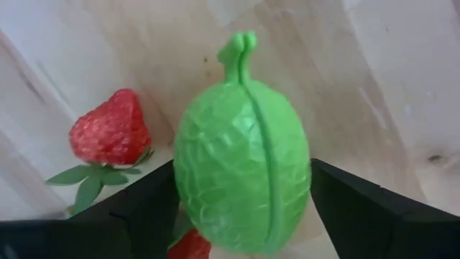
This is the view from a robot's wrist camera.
(1) If the ribbed bright green fruit seen at (241,160) were shoved sideways into the red fruit seen at (109,139), which side of the ribbed bright green fruit seen at (241,160) would take the hit, left or right, as the camera sees it?
Solution: left
(2) Would moving the red fruit seen at (109,139) a bit to the right, as the camera sees it, bring it sideways closer to the ribbed bright green fruit seen at (241,160)?
Solution: yes
